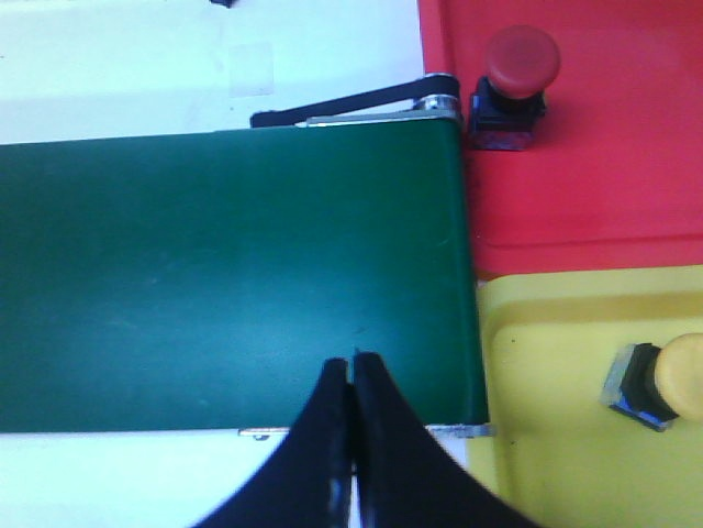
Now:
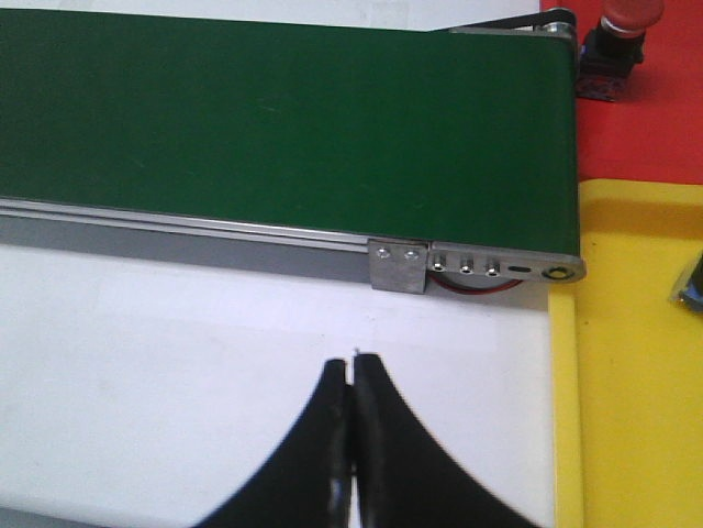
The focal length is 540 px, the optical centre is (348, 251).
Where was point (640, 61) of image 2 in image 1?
[543, 112]
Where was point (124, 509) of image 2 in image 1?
out of view
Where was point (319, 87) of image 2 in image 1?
[157, 226]
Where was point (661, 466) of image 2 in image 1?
out of view
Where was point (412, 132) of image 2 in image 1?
[278, 275]
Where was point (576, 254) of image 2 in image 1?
[484, 420]
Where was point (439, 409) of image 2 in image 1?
out of view
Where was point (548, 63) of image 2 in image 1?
[430, 155]
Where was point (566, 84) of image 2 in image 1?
[453, 182]
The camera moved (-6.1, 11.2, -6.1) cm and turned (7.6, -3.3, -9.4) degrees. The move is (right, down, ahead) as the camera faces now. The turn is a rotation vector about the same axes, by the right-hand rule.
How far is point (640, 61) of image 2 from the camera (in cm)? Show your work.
Same point in image 1: (543, 112)
Lens distortion: small
Corrected for the turn = (543, 112) rotated by (-7.6, 3.3, 9.4) degrees = (589, 220)
Parallax in y = 220 - 61 = 159 px
Pixels from centre = 220 - 251 = -31 px
Depth = (focal length * move down - pixels from centre * move ahead) / parallax = (540 * 11.2 - (-31) * (-6.1)) / 159 = (6048 - 189.1) / 159 = 5858.9 / 159 = 36.8 cm
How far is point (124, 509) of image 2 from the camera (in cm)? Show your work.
Same point in image 1: out of view, so can't triangulate
Estimated depth: about 30.7 cm
